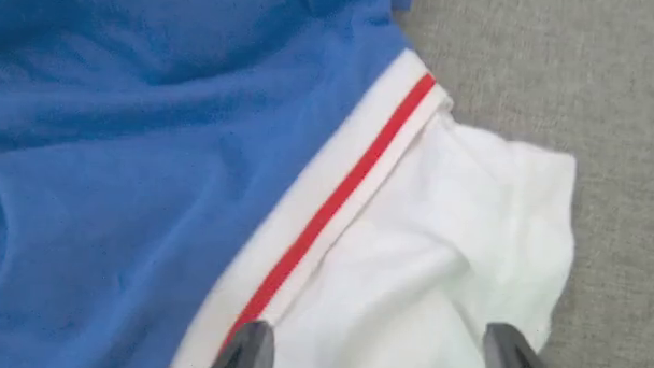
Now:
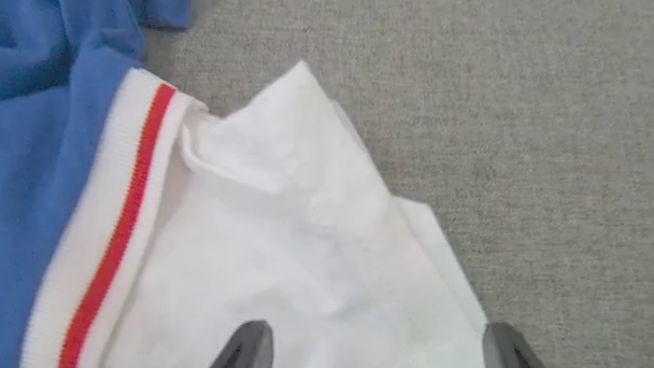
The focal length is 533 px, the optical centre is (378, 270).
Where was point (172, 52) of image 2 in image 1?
[425, 31]
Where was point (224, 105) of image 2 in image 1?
[469, 94]
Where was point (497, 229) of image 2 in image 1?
out of view
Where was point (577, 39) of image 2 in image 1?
out of view
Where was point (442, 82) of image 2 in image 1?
out of view
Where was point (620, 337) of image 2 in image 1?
out of view
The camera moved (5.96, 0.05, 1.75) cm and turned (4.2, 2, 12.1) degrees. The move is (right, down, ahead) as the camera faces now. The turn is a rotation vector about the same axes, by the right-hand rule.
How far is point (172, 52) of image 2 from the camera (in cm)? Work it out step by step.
Same point in image 1: (425, 31)
Lens distortion: small
Without the rotation = (425, 31) rotated by (-4.2, -2, -12.1) degrees = (360, 74)
Shift in x = 360 - 172 = 188 px
Pixels from centre = 360 - 378 = -18 px
Depth = (focal length * move right - pixels from centre * move ahead) / shift = (533 * 5.96 - (-18) * 1.75) / 188 = (3176.68 - (-31.5)) / 188 = 3208.18 / 188 = 17.1 cm
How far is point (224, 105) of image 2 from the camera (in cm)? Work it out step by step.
Same point in image 1: (469, 94)
Lens distortion: small
Without the rotation = (469, 94) rotated by (-4.2, -2, -12.1) degrees = (415, 124)
Shift in x = 415 - 224 = 191 px
Pixels from centre = 415 - 378 = 37 px
Depth = (focal length * move right - pixels from centre * move ahead) / shift = (533 * 5.96 - 37 * 1.75) / 191 = (3176.68 - 64.75) / 191 = 3111.93 / 191 = 16.3 cm
